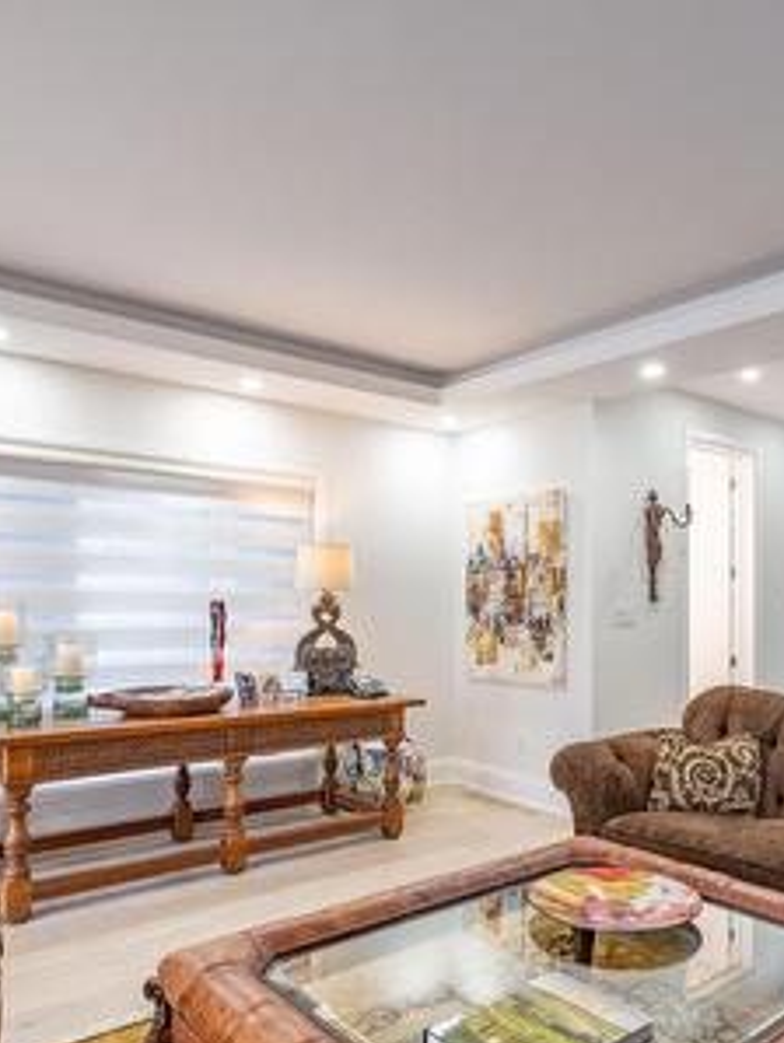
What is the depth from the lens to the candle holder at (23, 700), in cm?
332.7
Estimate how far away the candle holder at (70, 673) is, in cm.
353.5
